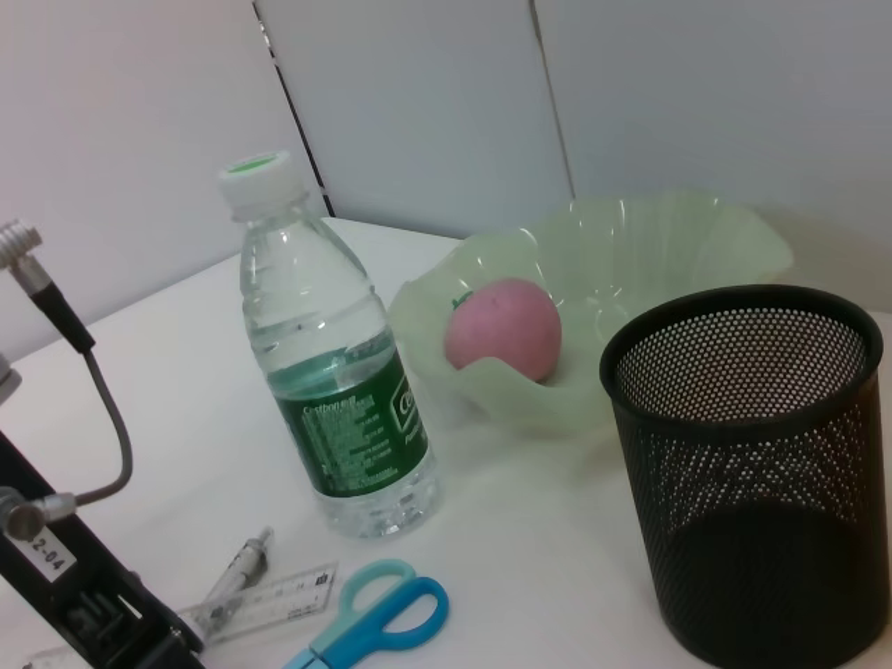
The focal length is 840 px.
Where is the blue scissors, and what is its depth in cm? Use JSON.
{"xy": [354, 634], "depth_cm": 33.7}
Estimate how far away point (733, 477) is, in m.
0.24
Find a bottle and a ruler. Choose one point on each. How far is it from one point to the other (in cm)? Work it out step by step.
Bottle: at (321, 335), depth ~ 35.1 cm
Ruler: at (298, 595), depth ~ 37.4 cm
Offset in the image plane ~ 11.6 cm
Depth offset = 37.4 - 35.1 = 2.3 cm
Total distance = sqrt(offset in the image plane**2 + depth offset**2) = sqrt(11.6**2 + 2.3**2) = 11.8 cm
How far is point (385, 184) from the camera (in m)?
0.80
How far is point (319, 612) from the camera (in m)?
0.36
